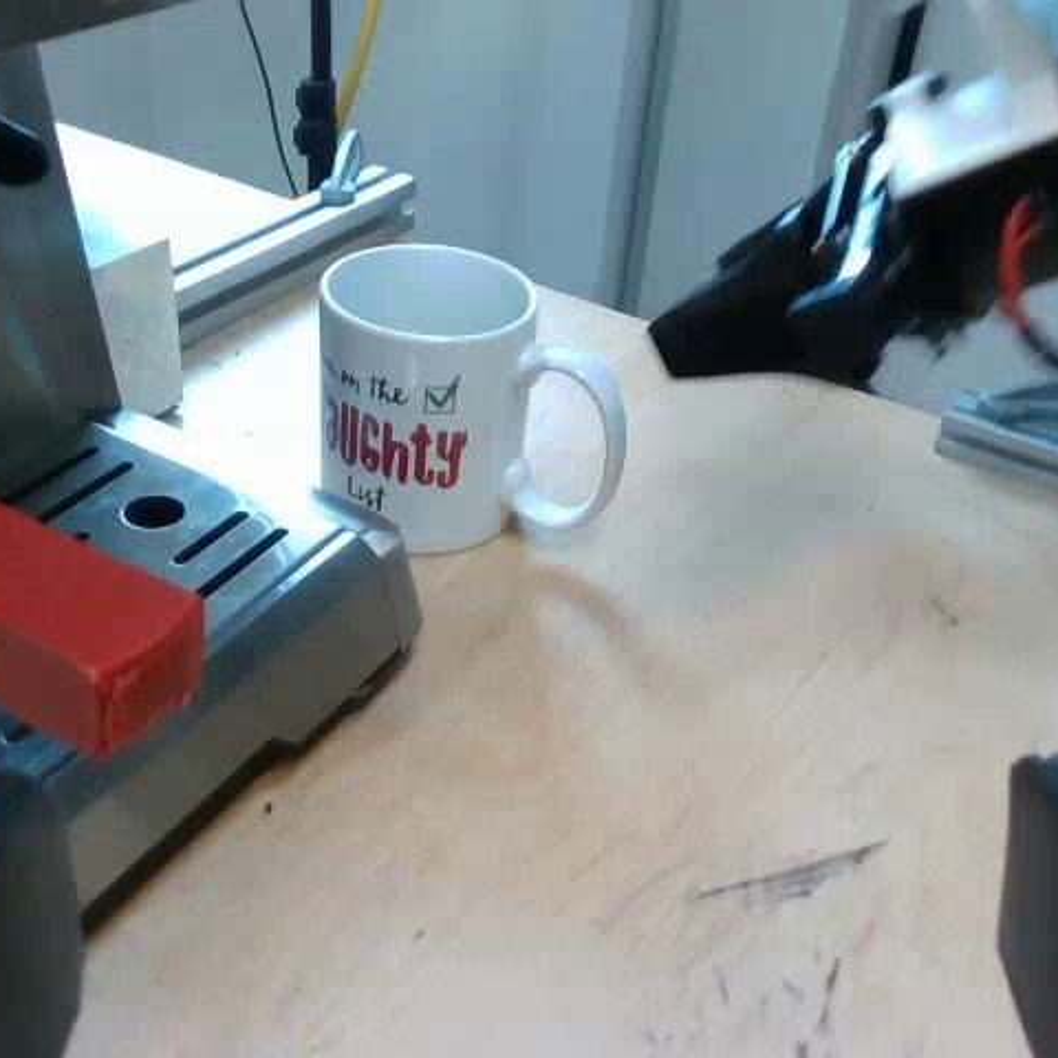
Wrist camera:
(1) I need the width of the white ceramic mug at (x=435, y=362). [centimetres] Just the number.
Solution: 10.9
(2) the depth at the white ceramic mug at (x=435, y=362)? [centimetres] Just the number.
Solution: 46.7
